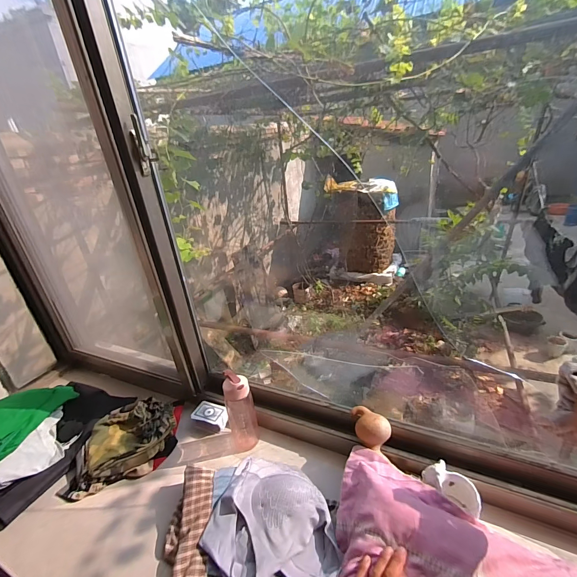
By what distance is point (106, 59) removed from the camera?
1.873 ft

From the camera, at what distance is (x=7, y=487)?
692 millimetres

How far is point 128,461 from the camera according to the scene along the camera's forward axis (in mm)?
721

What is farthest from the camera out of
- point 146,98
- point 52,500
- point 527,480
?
point 146,98

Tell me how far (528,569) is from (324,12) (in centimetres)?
231.9

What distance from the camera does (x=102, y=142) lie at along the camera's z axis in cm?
61.9

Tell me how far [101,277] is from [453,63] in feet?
8.041

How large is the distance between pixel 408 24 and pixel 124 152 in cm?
204.8

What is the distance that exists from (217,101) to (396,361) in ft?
8.556

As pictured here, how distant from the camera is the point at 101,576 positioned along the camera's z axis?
56.2 cm

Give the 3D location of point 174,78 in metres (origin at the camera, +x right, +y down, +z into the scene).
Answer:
(-0.649, -1.200, 1.784)

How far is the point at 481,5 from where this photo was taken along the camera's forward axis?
1131 mm

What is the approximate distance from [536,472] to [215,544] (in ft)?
1.981

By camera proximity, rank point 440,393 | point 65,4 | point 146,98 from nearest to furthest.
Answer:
point 65,4
point 146,98
point 440,393

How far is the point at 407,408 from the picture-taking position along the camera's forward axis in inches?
96.22

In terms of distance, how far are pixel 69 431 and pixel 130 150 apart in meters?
0.729

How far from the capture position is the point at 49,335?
1.089m

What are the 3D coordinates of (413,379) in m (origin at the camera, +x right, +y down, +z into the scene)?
(1.018, 0.742, 2.555)

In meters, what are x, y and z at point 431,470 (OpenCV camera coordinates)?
(0.272, 0.347, 0.597)

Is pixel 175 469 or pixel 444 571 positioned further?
pixel 175 469

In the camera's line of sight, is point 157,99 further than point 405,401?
No

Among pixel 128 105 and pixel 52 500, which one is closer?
pixel 128 105

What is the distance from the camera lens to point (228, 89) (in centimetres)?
240.2
